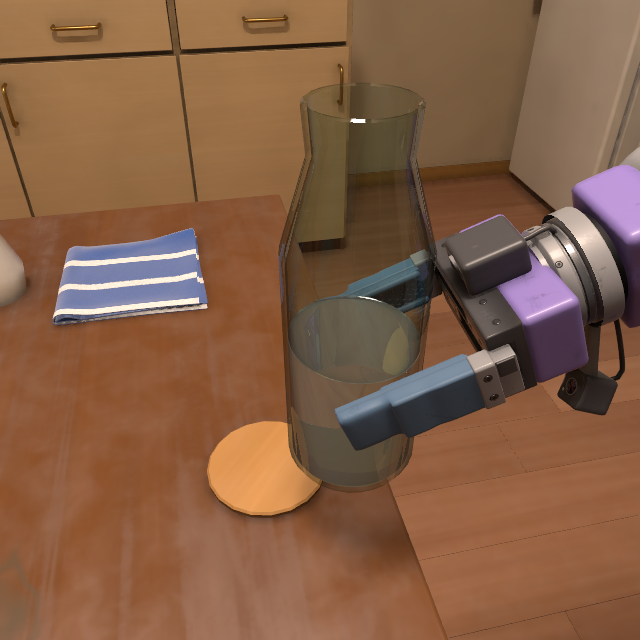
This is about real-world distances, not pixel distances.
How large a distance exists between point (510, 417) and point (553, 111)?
1291mm

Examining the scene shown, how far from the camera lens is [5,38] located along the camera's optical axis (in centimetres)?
149.4

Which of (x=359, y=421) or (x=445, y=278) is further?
(x=445, y=278)

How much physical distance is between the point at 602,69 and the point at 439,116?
660 mm

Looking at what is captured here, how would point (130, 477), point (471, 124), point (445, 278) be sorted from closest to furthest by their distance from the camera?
point (445, 278)
point (130, 477)
point (471, 124)

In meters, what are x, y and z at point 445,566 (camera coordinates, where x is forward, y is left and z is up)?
(1.175, -0.243, -0.478)

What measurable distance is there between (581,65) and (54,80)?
164.1 centimetres

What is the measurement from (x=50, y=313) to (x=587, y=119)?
194.9cm

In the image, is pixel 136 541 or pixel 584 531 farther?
pixel 584 531

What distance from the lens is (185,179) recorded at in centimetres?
180.4

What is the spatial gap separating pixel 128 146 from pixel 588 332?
5.250 ft

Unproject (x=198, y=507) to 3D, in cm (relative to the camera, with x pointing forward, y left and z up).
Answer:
(43.4, 8.7, -13.4)

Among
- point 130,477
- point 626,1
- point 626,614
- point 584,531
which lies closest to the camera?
point 130,477

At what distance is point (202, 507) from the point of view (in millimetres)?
434

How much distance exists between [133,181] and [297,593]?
5.238 feet

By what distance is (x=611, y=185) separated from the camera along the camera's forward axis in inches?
12.92

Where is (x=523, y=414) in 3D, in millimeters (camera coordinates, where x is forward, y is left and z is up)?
(1499, -503, -234)

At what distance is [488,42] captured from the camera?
230.2 centimetres

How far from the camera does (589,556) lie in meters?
1.19

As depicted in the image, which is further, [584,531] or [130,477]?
[584,531]

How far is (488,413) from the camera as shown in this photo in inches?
59.10

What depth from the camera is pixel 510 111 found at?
2490 millimetres

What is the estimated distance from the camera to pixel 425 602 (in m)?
0.38
